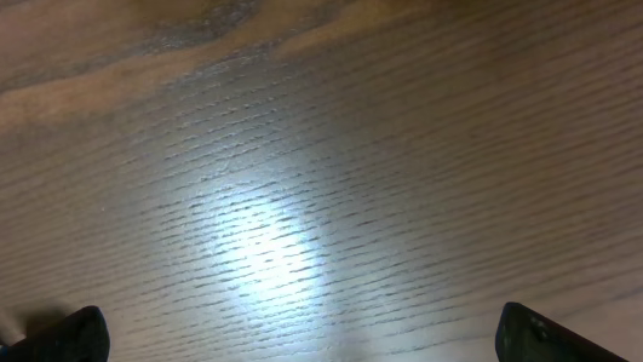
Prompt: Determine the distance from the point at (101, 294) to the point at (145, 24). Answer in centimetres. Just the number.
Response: 13.3

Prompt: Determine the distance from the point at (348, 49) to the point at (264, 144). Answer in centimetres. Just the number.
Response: 5.0

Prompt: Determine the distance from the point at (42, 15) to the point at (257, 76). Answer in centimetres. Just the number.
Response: 8.3

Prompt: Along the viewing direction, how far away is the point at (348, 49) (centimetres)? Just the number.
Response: 15.1

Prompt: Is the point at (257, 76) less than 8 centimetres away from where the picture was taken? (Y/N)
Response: N

